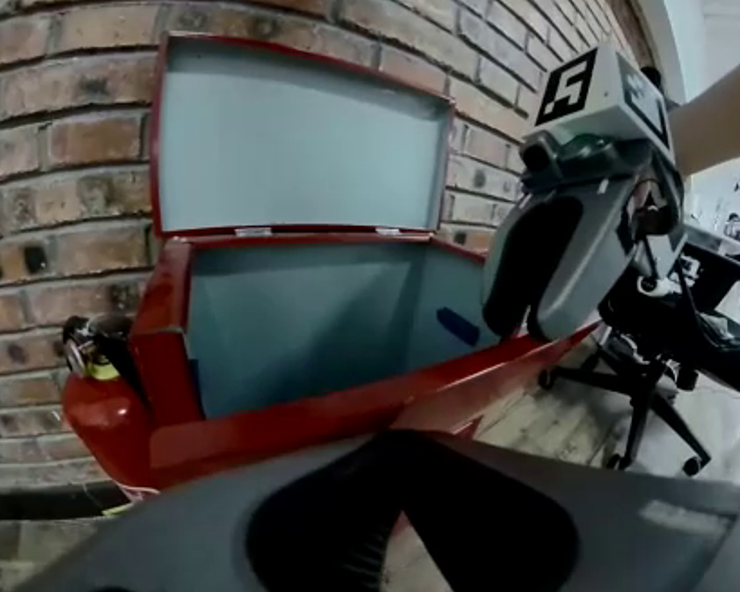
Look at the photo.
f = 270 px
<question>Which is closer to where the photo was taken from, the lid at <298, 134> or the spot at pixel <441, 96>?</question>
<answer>The lid at <298, 134>.</answer>
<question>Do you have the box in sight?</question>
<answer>Yes.</answer>
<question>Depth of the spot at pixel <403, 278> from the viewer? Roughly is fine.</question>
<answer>41 cm.</answer>
